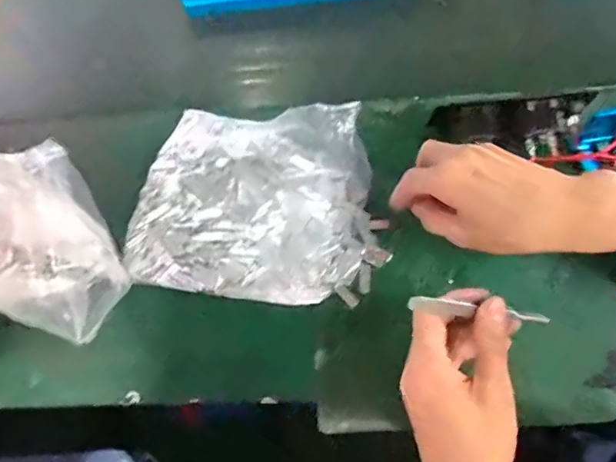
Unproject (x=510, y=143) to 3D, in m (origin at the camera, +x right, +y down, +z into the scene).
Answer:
(0.175, -0.075, 0.418)

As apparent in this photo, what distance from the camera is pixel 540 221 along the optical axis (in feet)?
0.99

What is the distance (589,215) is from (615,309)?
0.449 feet

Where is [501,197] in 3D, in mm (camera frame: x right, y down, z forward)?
(125, -21, 312)

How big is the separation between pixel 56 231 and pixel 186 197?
107 mm

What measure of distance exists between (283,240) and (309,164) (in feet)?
0.28

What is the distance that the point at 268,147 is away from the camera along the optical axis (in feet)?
1.56

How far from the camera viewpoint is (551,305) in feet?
1.26

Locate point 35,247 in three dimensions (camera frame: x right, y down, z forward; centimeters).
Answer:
(-22.0, 1.4, 42.3)

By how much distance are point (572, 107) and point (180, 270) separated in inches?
14.22

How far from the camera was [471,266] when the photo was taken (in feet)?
1.32

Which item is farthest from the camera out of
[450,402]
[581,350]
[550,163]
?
[550,163]

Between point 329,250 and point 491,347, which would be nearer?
point 491,347

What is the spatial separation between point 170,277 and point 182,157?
117 millimetres

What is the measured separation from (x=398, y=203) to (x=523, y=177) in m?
0.11

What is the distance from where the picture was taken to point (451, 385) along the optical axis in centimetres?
30.0

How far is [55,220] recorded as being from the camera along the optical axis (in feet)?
1.41

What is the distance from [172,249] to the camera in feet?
1.39

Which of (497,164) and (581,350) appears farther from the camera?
(581,350)

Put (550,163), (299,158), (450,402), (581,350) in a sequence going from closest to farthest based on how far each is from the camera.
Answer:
(450,402) → (581,350) → (550,163) → (299,158)

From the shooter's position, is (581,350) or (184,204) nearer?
(581,350)

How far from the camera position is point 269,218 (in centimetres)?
44.2

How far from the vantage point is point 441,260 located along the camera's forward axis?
0.41 meters
